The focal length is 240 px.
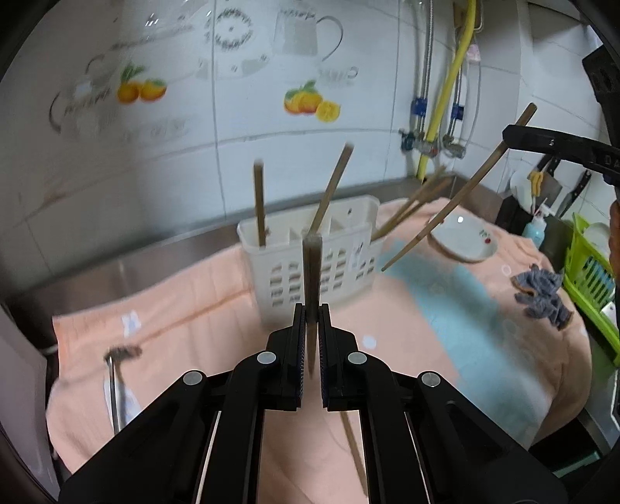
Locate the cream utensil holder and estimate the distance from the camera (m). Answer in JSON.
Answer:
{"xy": [341, 268], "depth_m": 0.298}

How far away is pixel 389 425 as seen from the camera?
0.155 feet

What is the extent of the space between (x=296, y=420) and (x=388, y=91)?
20.82 inches

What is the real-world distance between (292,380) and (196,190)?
30.0 centimetres

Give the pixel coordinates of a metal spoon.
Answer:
[114,372]

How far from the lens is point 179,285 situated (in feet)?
0.996

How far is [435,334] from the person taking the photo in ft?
1.018

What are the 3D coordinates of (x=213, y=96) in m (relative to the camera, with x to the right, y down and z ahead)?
(-0.124, -0.194, 0.236)

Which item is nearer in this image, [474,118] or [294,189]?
[294,189]

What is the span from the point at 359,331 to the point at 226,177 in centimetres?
28.7

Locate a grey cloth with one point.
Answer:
(542, 296)

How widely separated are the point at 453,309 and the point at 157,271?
472 millimetres

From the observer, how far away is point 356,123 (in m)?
0.368

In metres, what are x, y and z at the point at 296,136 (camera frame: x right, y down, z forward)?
(-0.024, -0.172, 0.330)

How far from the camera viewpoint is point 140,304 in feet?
0.941

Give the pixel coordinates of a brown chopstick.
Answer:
(312,263)

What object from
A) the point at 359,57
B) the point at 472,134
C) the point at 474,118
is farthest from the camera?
the point at 472,134

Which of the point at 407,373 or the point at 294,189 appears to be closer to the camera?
the point at 407,373

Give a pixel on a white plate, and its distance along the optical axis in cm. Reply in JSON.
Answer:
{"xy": [465, 240], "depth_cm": 49.4}

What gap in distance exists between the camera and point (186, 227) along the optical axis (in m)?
0.310

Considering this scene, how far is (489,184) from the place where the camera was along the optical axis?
1.724 feet

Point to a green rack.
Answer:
(588, 271)

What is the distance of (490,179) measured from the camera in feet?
1.699
